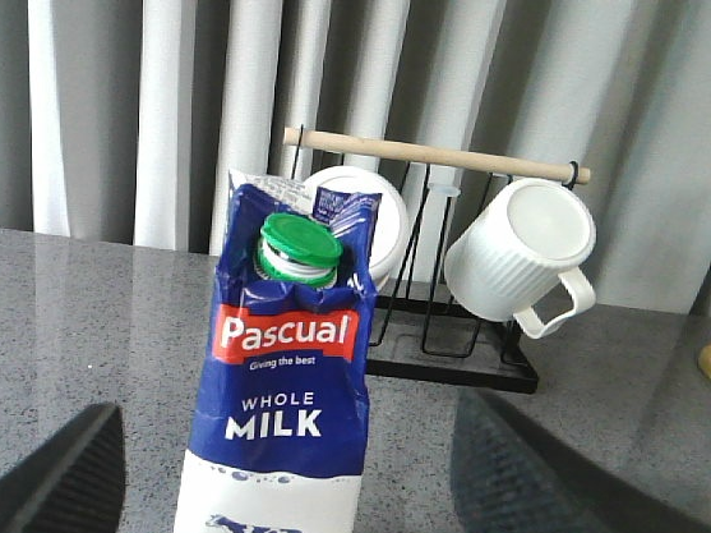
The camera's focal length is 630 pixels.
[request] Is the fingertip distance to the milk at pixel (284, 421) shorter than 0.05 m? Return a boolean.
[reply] false
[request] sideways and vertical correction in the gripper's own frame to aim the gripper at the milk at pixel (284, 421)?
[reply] 0.005 m to the left, then 0.056 m down
